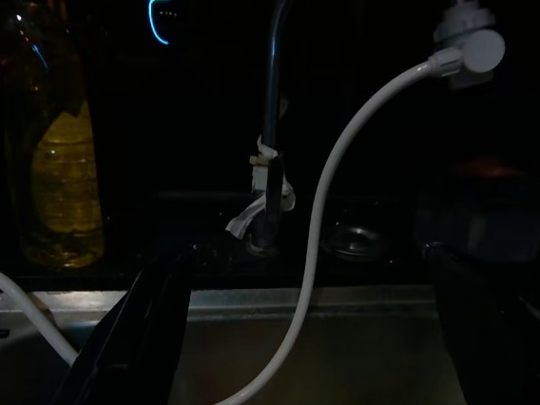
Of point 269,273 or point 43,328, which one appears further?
point 269,273

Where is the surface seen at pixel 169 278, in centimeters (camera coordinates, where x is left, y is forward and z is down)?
(2.1, 8.3, 1.6)

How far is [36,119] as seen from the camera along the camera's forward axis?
13.63 inches

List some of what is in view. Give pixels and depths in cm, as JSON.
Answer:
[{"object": "tap", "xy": [273, 91], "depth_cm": 34.7}]

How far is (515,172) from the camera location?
390 millimetres

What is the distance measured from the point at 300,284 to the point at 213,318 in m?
0.090

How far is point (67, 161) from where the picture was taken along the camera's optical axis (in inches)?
14.03

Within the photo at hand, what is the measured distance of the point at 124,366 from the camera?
0.062m

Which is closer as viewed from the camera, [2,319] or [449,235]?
[2,319]

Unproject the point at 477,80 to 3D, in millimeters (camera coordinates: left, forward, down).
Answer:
(-147, 265, -86)

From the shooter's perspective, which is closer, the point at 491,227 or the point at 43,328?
the point at 43,328

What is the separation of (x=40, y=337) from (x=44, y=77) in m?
0.216

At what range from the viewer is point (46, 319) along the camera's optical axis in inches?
12.73

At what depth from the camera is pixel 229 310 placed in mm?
362

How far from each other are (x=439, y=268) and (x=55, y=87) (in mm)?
343

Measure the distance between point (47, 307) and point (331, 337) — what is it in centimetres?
25.7

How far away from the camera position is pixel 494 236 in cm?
39.9

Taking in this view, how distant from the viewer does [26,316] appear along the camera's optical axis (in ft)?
1.068
